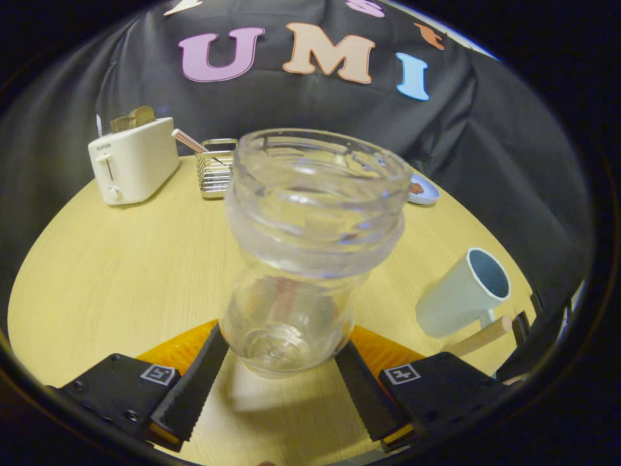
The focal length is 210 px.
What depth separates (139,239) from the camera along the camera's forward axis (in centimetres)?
23.5

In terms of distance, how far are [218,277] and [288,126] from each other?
2.206 ft

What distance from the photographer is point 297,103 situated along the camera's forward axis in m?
0.618

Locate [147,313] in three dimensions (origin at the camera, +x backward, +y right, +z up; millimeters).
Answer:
(-150, -160, -92)

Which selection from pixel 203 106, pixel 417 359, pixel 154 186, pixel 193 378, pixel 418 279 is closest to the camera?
pixel 193 378

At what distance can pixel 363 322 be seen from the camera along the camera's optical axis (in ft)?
0.653

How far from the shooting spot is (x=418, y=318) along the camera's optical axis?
0.686 ft

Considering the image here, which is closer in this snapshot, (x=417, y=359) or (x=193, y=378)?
(x=193, y=378)

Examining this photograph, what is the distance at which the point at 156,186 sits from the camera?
319mm

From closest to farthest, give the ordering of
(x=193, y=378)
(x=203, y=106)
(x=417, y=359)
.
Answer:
(x=193, y=378)
(x=417, y=359)
(x=203, y=106)

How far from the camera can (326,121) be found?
0.684 meters

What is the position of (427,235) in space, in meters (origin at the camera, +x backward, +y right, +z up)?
(-0.377, 0.235, -0.004)

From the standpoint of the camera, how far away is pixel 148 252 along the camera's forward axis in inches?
8.67

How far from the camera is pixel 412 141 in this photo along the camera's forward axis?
79.5cm

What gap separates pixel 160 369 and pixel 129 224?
31.8cm

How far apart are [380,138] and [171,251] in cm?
86.1

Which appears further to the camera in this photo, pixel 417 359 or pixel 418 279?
pixel 418 279

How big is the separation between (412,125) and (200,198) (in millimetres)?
911

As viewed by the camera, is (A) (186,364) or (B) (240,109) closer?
(A) (186,364)

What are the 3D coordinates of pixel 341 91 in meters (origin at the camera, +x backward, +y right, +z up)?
(-0.613, 0.133, 0.601)

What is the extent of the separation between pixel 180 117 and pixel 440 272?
2.845 ft

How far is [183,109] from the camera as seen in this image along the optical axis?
0.510m

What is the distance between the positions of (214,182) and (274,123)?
1.562 feet
